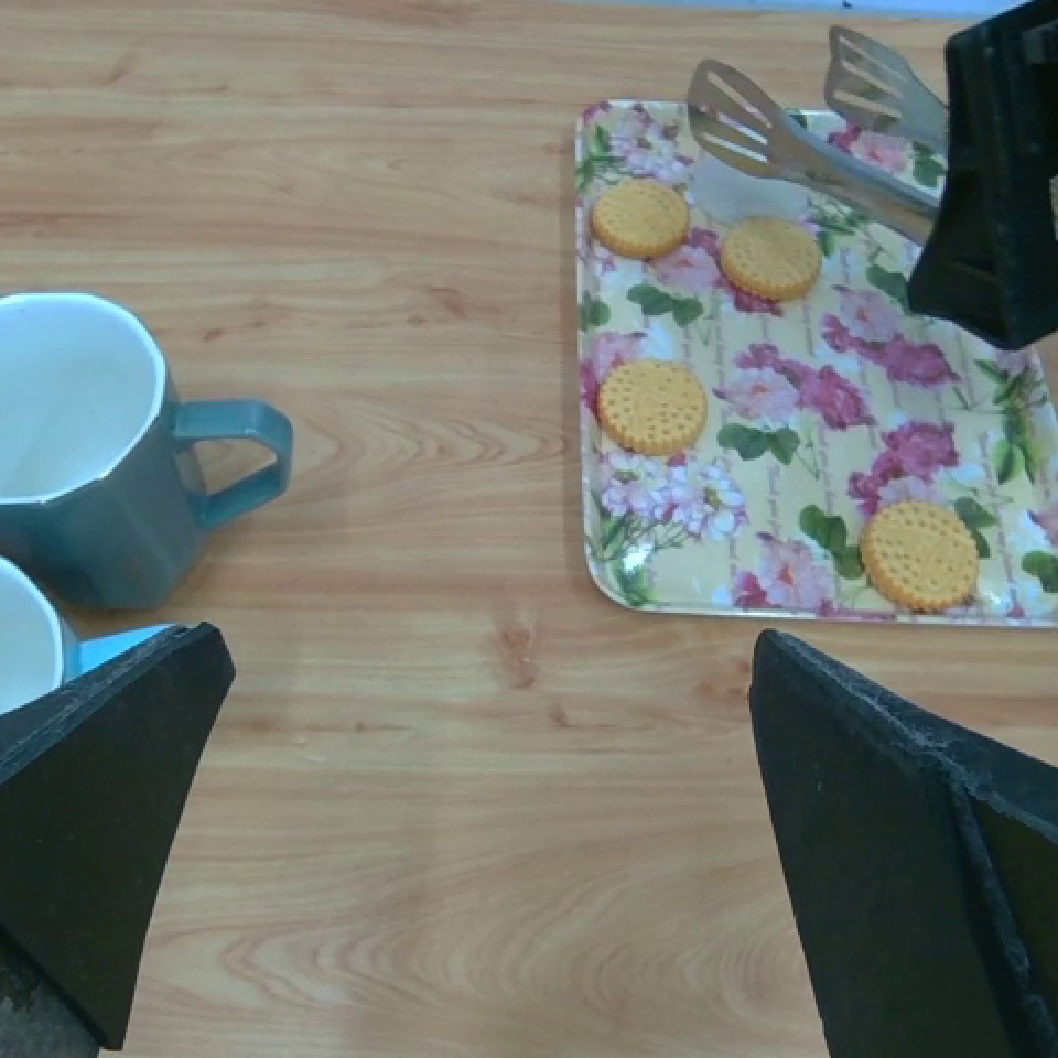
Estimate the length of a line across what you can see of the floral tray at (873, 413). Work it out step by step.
Actual size ≈ 21.3 cm
Edge pixels: (580, 363), (1037, 363)
Size in the image = 1037 - 580 = 457 px
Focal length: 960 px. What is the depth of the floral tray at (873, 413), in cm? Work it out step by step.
Distance = focal length * actual size / size in the image = 960 * 21.3 / 457 = 44.7 cm
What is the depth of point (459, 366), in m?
0.444
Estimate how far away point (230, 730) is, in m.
0.362
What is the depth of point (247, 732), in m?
0.362
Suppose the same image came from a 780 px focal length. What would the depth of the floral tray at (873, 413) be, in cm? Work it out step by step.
Distance = focal length * actual size / size in the image = 780 * 21.3 / 457 = 36.4 cm
